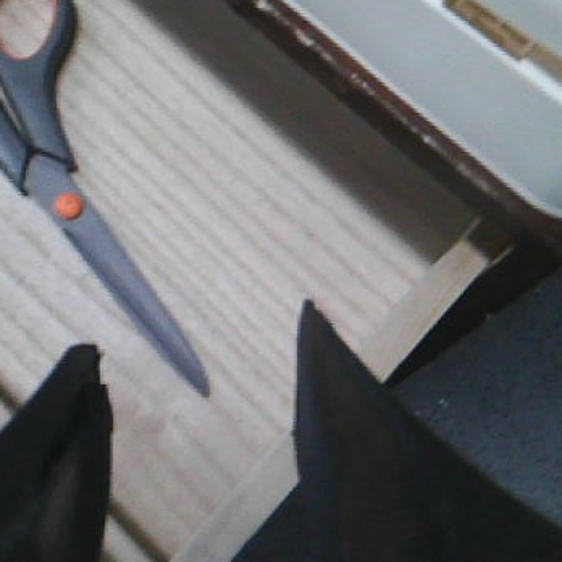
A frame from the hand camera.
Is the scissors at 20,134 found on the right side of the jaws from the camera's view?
no
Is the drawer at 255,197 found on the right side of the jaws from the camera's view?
yes
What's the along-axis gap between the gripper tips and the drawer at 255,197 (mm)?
approx. 179 millimeters
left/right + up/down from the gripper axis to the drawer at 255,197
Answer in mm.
right 20 millimeters, down 40 millimeters
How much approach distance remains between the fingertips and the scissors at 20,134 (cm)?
approx. 18.4 centimeters
